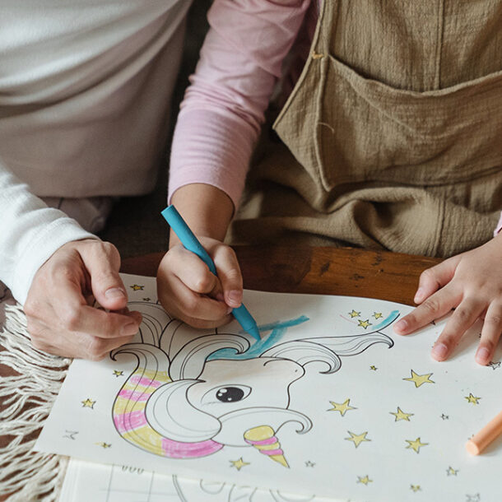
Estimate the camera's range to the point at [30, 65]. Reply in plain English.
Roughly 75.0 cm from the viewpoint.

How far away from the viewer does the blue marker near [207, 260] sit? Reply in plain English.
Around 64.2 cm.

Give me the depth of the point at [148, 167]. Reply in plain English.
The point at [148, 167] sits about 88.9 cm away.

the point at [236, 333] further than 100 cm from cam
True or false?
False.

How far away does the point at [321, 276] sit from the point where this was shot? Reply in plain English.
Around 68.5 cm.

